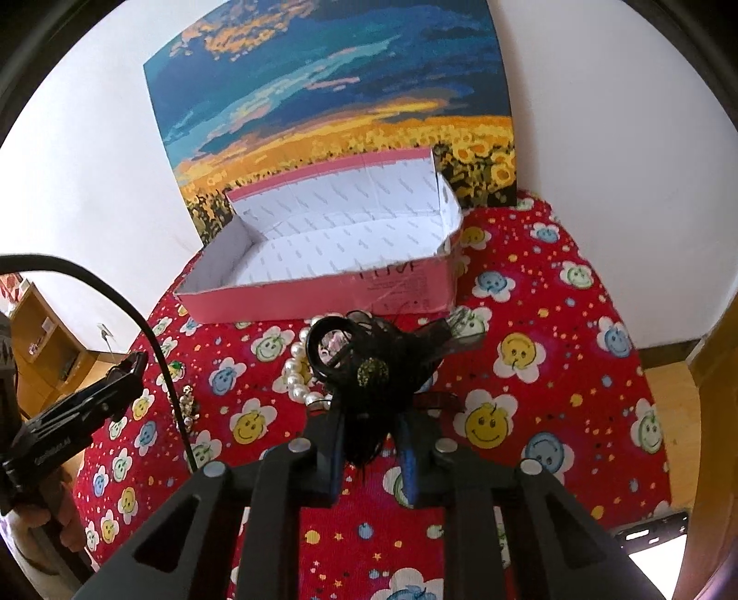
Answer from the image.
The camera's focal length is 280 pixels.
Seen from the camera, the spot at (x=412, y=417) lies at a depth of 94 mm.
In this photo, of the spot at (x=466, y=171) and the spot at (x=402, y=555), the one closer to the camera is the spot at (x=402, y=555).
The distance from the camera to the spot at (x=493, y=172) is 292 mm.
The spot at (x=213, y=418) is at a depth of 199 mm.
